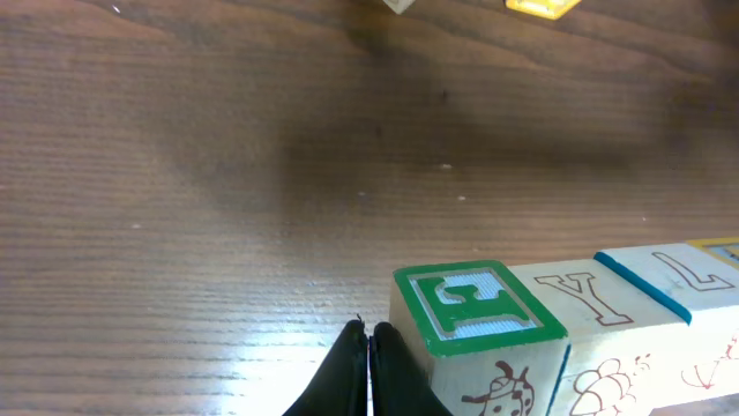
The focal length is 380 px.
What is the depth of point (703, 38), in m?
0.209
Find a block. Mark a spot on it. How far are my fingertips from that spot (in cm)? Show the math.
Where the fingertips would meet: pixel (368, 341), depth: about 9.5 cm
Block: pixel (483, 334), depth: about 7.7 cm
Forward = object depth - fingertip depth = 7.7 - 9.5 = -1.8 cm
Right of the fingertips: about 2.4 cm
Down from the fingertips: about -0.8 cm
Straight-line distance = sqrt(forward^2 + right^2 + down^2) = sqrt((-1.8)^2 + 2.4^2 + (-0.8)^2) = 3.1 cm
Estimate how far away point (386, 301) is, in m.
0.180
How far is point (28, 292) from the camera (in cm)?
15.5
